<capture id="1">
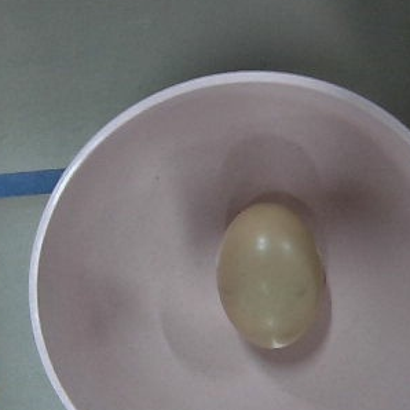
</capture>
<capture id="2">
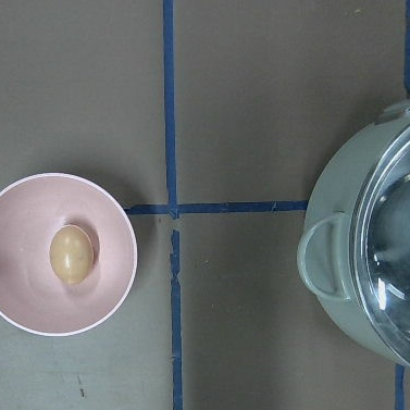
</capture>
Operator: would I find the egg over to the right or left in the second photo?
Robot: left
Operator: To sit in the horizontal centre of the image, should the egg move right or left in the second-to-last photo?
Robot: left
